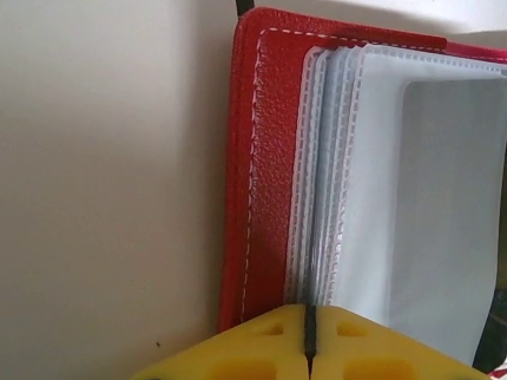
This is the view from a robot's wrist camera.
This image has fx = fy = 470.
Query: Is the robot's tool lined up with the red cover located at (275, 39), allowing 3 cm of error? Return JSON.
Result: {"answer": false}
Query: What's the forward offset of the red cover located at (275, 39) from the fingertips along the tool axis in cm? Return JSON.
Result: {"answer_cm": 1.1}
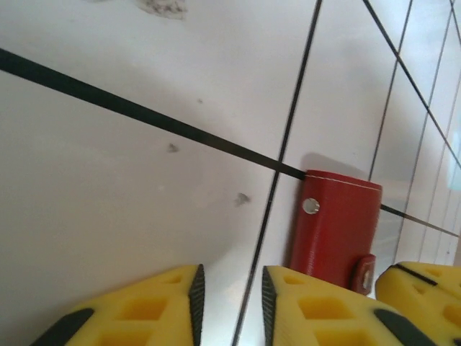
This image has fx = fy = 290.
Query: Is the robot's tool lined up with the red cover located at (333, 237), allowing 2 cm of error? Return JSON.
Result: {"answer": false}
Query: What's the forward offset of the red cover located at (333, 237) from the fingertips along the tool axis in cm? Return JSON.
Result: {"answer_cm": 3.6}
